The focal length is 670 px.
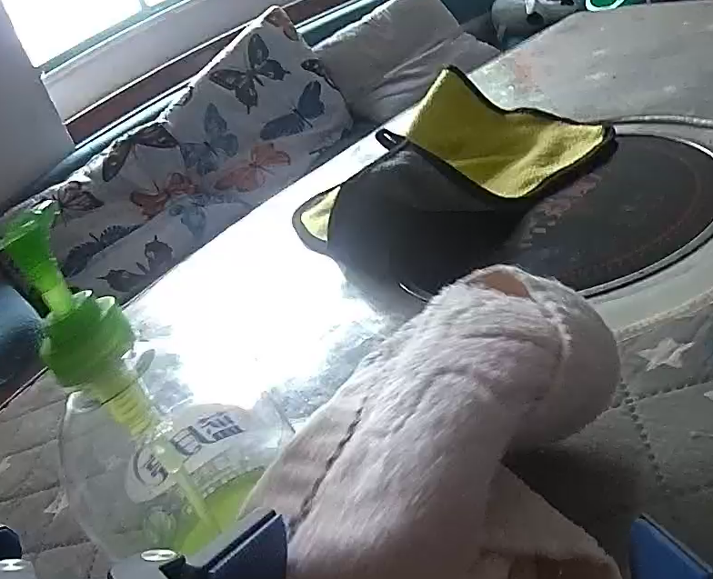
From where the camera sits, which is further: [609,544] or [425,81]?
[425,81]

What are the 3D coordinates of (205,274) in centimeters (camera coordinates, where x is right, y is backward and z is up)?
(-13.2, -58.2, 1.5)

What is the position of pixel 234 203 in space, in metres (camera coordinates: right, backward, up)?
(-0.341, -1.850, 0.241)

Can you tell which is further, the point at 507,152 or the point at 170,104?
the point at 170,104

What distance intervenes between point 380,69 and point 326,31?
0.302 meters

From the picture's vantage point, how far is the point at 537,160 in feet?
1.626

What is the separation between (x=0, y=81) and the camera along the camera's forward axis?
5.795ft

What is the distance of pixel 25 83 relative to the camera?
5.968 ft

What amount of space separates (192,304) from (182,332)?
0.042 m

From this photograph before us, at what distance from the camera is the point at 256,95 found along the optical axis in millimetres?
2003

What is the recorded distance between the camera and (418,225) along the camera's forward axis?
18.18 inches

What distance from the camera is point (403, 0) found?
226.9cm

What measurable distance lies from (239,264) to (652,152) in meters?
0.341

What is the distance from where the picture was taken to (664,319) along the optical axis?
289 mm

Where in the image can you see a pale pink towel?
(448,457)

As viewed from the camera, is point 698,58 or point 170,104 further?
point 170,104

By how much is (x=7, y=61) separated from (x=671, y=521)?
2106 mm

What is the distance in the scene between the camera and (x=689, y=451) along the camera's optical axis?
22.2cm
